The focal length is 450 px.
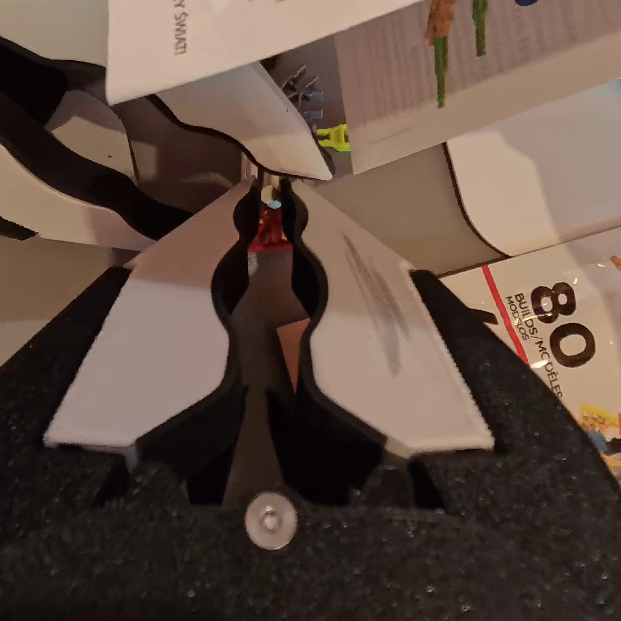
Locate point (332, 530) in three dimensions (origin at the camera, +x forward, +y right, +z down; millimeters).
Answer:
(56, 2, 24)

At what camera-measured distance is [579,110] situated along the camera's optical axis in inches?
7.54

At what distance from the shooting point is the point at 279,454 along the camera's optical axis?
0.168 m

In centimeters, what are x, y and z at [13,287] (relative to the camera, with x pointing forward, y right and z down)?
(15.3, -10.6, -0.9)

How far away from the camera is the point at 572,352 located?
183 millimetres

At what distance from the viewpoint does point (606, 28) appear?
0.077m

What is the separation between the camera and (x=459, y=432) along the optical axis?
0.071m

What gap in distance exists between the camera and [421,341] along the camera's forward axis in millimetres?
83

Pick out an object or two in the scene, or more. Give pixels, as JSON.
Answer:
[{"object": "small red connector", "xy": [268, 232]}]

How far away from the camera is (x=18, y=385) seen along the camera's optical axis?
71 millimetres

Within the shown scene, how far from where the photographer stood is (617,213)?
0.193 m
